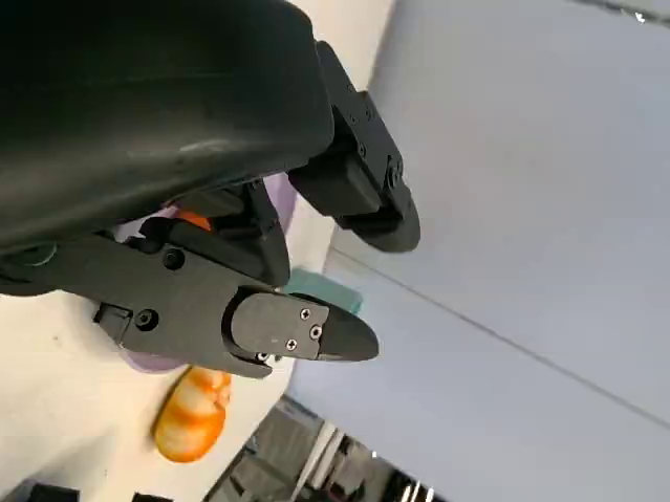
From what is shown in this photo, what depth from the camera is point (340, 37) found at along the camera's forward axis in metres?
0.379

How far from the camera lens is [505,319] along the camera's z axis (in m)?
0.559

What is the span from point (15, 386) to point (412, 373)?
55.2cm

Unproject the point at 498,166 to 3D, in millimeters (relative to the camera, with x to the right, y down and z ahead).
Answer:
(197, -103, 494)

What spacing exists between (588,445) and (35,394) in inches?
25.55

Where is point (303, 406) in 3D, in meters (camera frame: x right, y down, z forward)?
(-0.062, 0.309, 0.818)

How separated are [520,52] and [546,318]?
1.067 feet

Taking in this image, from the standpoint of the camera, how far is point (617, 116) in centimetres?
42.2

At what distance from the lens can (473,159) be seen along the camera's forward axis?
1.656 ft

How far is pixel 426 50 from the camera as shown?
1.587 ft

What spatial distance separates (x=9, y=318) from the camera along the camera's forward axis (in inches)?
7.68

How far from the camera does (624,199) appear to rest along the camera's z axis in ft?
1.459

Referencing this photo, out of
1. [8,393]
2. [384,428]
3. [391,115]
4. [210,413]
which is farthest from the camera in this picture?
[384,428]

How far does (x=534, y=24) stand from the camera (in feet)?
1.399

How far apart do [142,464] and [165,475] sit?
76mm

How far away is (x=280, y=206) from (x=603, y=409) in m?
0.502

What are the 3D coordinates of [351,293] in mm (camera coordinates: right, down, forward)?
(21, 55, 524)

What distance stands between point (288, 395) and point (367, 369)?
211 millimetres

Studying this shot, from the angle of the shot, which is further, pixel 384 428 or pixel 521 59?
pixel 384 428

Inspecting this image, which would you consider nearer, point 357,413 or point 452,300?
point 452,300

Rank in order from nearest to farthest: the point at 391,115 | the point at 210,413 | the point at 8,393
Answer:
the point at 8,393
the point at 210,413
the point at 391,115

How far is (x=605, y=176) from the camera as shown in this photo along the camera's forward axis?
0.446m

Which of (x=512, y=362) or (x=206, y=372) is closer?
(x=206, y=372)
